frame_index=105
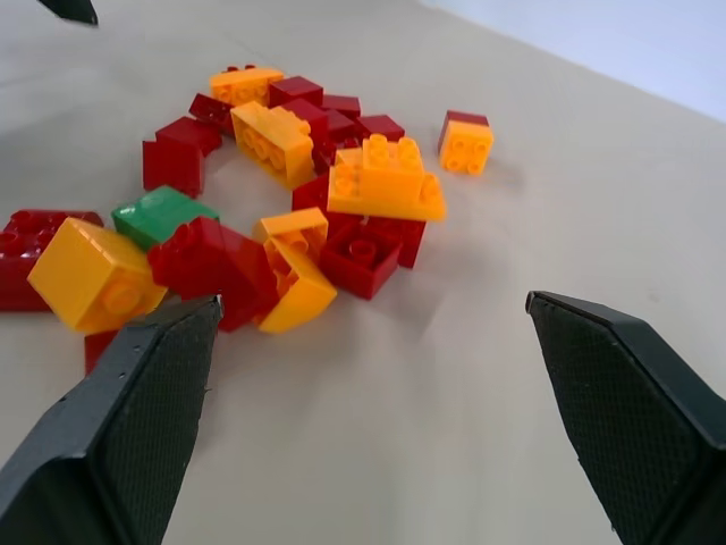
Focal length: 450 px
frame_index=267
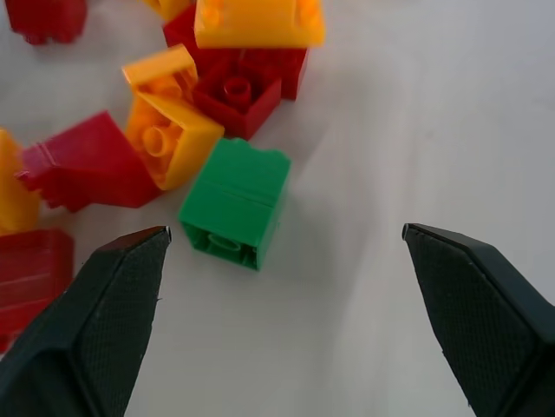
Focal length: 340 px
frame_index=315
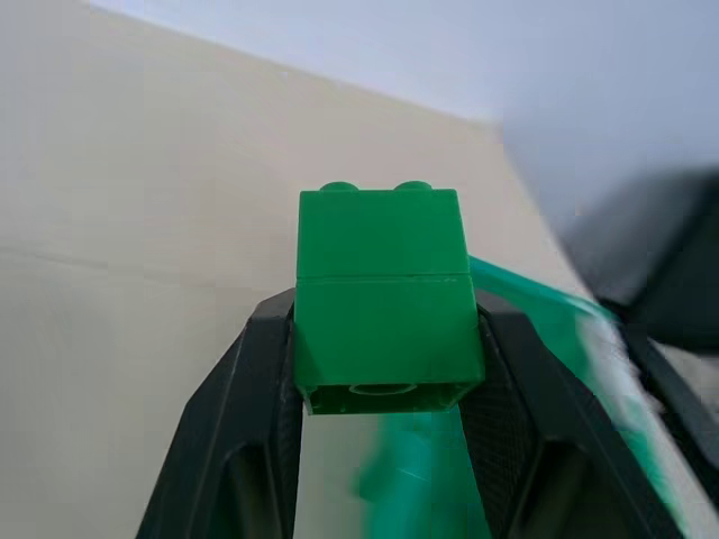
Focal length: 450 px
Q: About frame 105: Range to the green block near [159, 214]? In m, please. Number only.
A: 0.213
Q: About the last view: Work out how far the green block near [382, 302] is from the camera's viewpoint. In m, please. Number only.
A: 0.077
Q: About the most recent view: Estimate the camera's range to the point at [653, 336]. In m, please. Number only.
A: 0.844
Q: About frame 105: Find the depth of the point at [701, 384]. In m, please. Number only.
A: 0.064
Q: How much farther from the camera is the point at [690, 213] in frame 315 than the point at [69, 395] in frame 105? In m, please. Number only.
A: 0.767
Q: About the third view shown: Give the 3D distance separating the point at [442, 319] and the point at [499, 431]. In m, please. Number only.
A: 0.020
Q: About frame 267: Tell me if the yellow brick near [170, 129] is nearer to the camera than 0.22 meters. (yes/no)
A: Yes.
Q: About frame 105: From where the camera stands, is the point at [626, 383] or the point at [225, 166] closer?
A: point at [626, 383]
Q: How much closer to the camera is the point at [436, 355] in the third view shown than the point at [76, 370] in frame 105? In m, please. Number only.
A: 0.115
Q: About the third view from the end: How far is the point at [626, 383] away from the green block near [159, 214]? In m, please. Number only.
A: 0.203
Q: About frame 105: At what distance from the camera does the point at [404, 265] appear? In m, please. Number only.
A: 0.246
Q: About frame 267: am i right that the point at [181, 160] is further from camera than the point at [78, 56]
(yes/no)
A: No.
